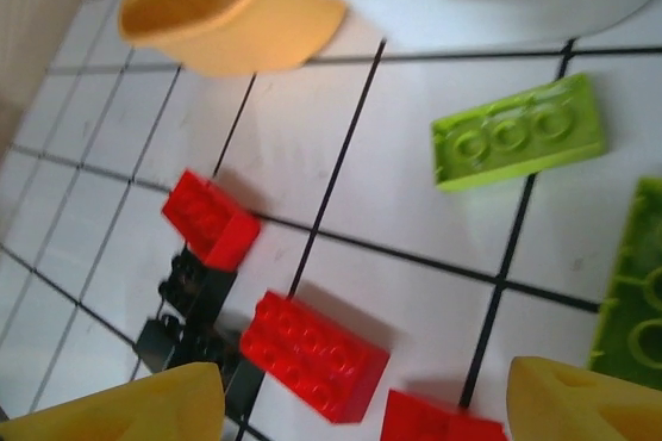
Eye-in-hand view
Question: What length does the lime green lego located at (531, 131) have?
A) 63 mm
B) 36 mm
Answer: A

